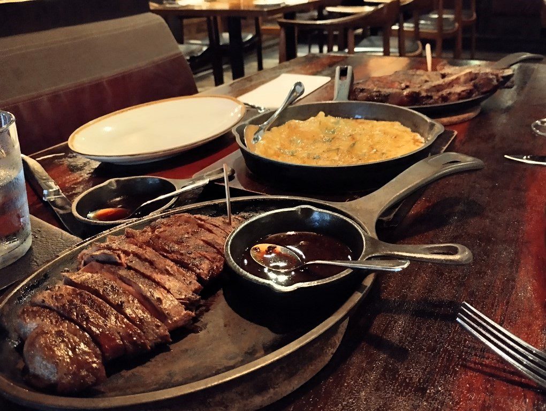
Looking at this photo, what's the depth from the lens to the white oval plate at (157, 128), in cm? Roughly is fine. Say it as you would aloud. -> eighty-six centimetres
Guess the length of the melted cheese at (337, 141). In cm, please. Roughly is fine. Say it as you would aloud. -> nineteen centimetres
